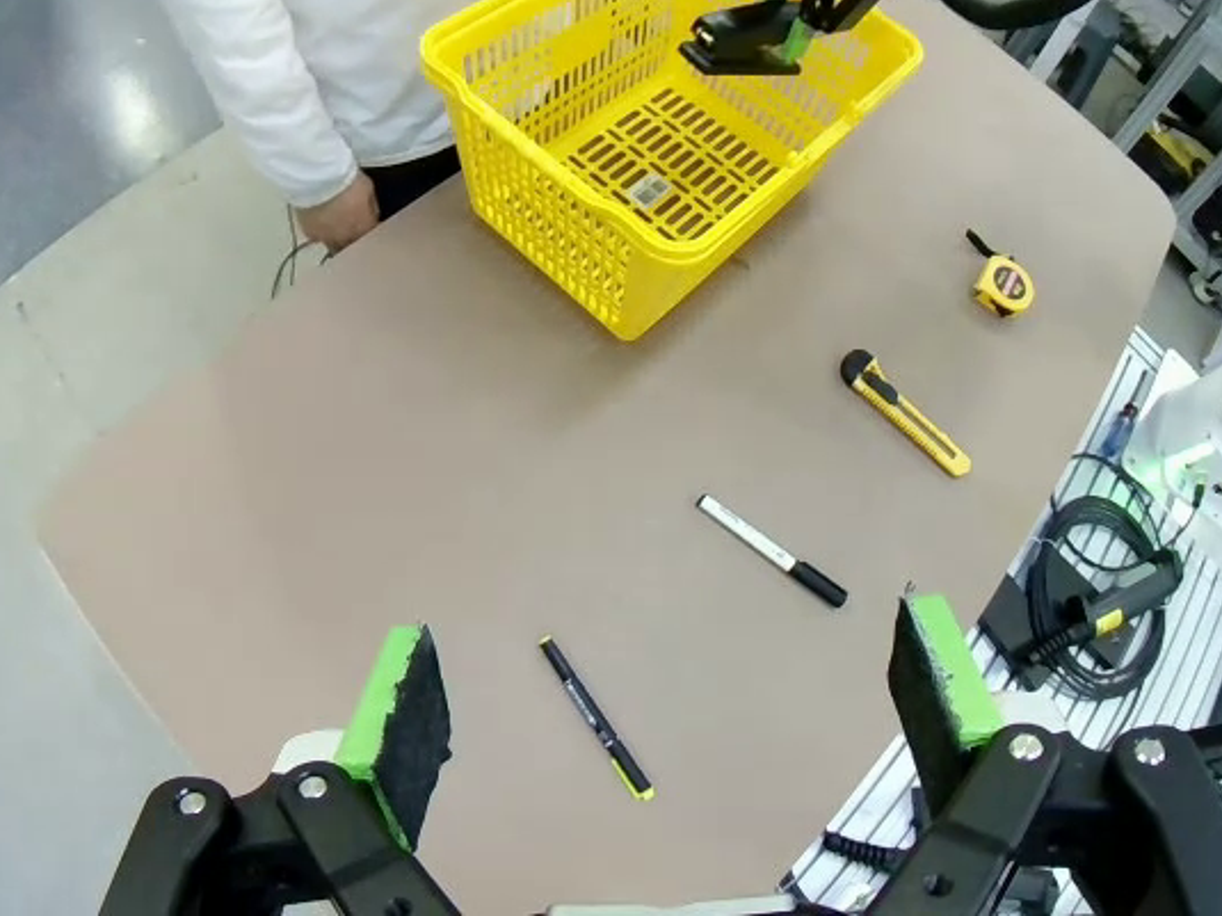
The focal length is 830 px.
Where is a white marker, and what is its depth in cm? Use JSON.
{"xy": [770, 549], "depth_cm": 61.0}
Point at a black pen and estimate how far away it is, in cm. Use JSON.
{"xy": [597, 722], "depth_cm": 53.7}
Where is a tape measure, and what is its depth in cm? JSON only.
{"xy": [999, 284], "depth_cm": 74.9}
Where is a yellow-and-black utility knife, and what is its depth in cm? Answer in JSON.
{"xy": [905, 414], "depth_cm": 67.8}
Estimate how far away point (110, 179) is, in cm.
165.0
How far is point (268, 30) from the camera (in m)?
0.55
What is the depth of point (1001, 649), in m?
0.75
